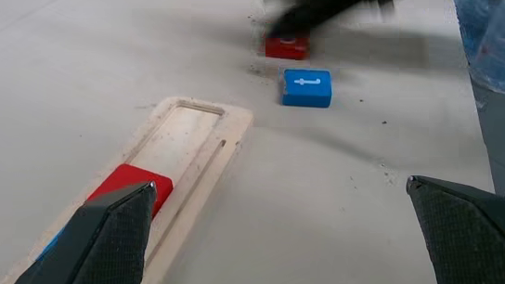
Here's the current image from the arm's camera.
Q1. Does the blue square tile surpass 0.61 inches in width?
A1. yes

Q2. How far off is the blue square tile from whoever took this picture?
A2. Close to 9 inches.

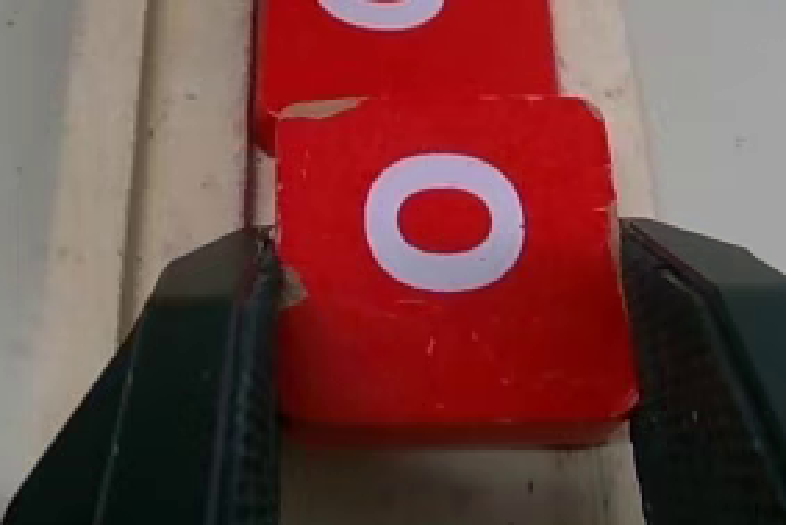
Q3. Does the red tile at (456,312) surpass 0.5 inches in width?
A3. yes

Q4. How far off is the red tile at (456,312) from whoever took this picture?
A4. Close to 4 inches.

